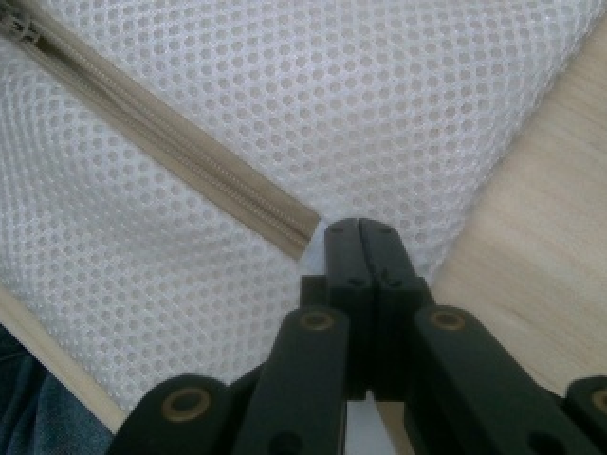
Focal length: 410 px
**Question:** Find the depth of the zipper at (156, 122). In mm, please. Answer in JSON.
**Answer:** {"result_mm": 129}

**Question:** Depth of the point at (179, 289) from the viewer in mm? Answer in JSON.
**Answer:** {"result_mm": 103}

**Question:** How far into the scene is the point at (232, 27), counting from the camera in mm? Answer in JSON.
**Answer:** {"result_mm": 127}

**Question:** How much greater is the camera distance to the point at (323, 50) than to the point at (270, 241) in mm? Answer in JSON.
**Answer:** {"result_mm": 20}

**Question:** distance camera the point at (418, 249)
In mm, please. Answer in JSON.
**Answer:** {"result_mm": 103}

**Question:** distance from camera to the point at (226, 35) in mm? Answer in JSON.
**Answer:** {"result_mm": 126}

